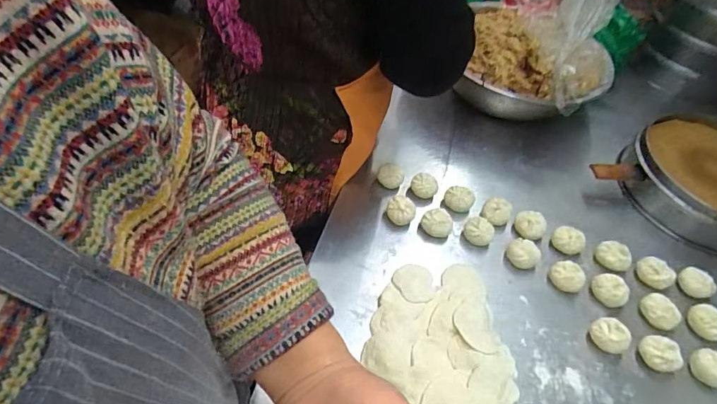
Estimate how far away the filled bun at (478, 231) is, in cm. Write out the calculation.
Opposite edges: (462, 231), (495, 231)
Actual span ≈ 4.8 cm
Span in pixels = 495 - 462 = 33 px
Focal length ≈ 420 px
Depth = focal length × actual span / span in pixels = 420 × 4.8 / 33 = 61.1 cm
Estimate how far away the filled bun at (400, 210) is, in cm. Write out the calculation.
Opposite edges: (400, 195), (400, 227)
Actual span ≈ 4.8 cm
Span in pixels = 227 - 195 = 32 px
Depth = focal length × actual span / span in pixels = 420 × 4.8 / 32 = 63.0 cm
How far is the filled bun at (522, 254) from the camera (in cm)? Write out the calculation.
Opposite edges: (504, 254), (541, 254)
Actual span ≈ 5.1 cm
Span in pixels = 541 - 504 = 37 px
Depth = focal length × actual span / span in pixels = 420 × 5.1 / 37 = 57.9 cm
